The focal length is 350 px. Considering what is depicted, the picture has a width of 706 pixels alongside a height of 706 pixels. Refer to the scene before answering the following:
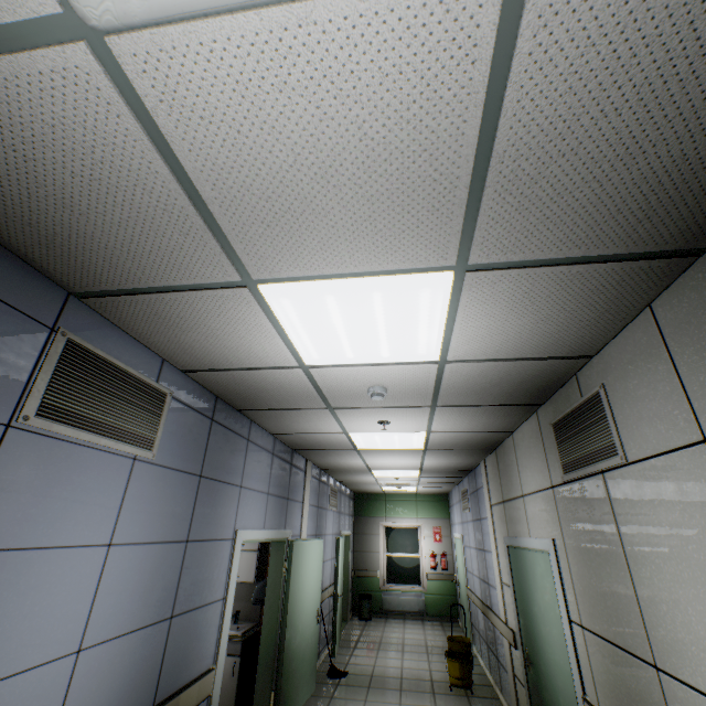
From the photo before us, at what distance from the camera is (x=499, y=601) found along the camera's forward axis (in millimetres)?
5090

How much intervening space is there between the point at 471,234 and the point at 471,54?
635 millimetres

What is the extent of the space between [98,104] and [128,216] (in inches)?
17.1

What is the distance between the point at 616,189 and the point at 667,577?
191cm

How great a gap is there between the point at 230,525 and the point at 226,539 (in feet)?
0.41

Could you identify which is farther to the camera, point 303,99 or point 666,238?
point 666,238

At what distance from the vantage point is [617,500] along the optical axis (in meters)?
2.18

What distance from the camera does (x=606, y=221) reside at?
4.37 ft

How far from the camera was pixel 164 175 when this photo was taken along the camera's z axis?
1.21m

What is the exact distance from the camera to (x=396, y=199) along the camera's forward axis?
127cm

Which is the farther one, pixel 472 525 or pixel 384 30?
pixel 472 525

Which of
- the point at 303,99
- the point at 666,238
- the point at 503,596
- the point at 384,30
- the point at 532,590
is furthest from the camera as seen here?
the point at 503,596

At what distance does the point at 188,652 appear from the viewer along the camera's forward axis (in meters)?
2.73

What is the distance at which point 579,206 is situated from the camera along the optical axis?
1.28 metres

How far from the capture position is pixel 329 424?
13.2 ft

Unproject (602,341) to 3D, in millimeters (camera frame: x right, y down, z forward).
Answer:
(1528, -71, 2158)

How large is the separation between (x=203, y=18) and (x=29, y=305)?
5.05 feet

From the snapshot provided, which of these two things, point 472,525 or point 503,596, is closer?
point 503,596

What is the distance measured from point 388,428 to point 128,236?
3295mm

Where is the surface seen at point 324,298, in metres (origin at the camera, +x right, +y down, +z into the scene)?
(-0.15, -0.28, 1.83)

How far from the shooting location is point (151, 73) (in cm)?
93

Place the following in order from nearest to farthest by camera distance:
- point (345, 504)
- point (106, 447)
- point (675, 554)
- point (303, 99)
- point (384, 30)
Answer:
point (384, 30), point (303, 99), point (675, 554), point (106, 447), point (345, 504)

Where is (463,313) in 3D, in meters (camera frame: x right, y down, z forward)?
(0.60, -0.21, 1.92)
